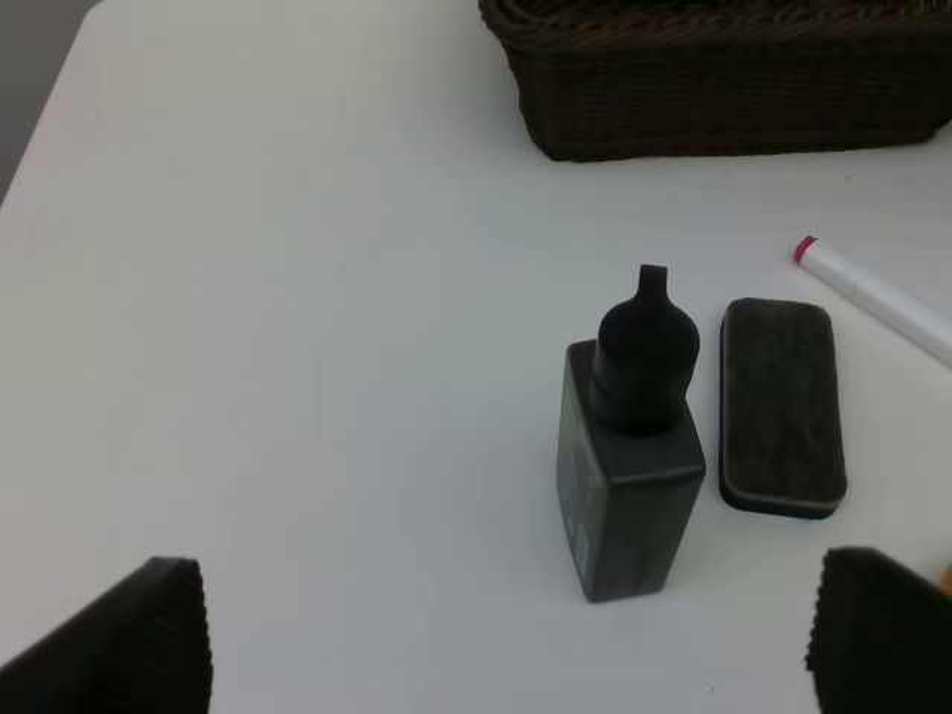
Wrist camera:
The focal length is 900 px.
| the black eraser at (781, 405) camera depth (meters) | 0.41 |
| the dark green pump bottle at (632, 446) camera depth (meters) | 0.30 |
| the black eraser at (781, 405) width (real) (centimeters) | 5 |
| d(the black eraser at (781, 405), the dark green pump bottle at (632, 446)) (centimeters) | 14 |
